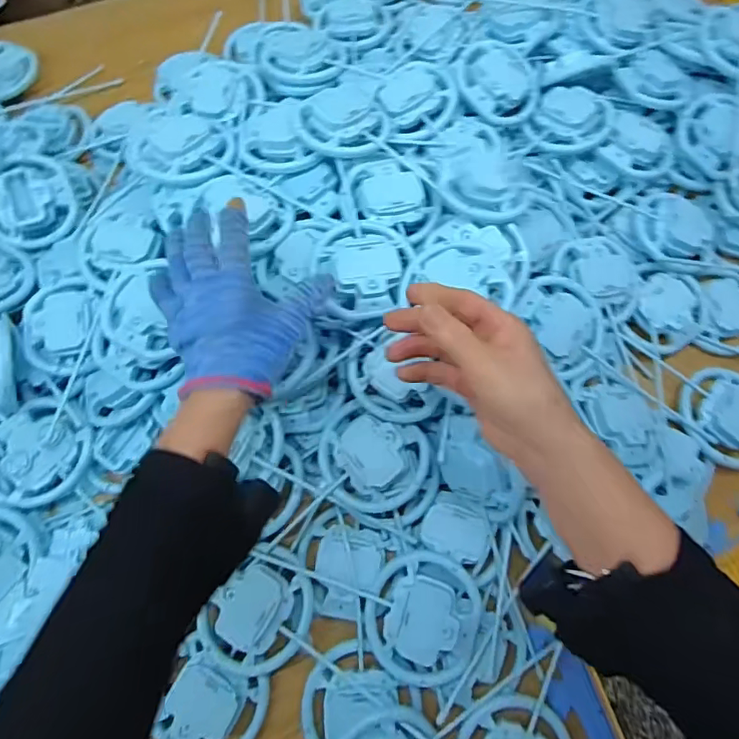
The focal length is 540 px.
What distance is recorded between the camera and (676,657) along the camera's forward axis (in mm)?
351

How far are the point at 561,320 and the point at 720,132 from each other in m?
0.32

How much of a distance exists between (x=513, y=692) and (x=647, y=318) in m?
0.39

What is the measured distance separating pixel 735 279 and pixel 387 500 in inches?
18.71

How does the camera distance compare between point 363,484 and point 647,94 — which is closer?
point 363,484

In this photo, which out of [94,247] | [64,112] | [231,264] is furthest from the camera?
[64,112]

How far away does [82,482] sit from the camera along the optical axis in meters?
0.60

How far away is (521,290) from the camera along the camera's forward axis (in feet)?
1.73

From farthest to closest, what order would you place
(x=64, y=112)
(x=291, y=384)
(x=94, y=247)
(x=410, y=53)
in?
(x=64, y=112)
(x=410, y=53)
(x=94, y=247)
(x=291, y=384)

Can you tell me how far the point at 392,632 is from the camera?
51.6 centimetres

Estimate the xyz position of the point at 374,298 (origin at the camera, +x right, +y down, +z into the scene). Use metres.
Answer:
(0.006, -0.068, 0.490)

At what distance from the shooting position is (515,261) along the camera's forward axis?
513 millimetres

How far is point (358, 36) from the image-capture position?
2.163ft

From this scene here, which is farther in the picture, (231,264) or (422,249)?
(422,249)

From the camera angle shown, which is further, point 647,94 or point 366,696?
point 647,94

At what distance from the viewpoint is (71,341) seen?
58.0cm

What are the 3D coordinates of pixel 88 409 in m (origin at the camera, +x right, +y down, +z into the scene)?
(-0.287, 0.034, 0.589)

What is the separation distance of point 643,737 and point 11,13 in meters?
1.56

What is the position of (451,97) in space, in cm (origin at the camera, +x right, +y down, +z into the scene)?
(9.2, -30.5, 55.5)

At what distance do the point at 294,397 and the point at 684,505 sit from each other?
1.278 feet

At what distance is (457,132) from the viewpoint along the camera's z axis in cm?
56.0

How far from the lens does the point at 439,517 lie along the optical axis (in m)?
0.55

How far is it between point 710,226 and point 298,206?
488 millimetres
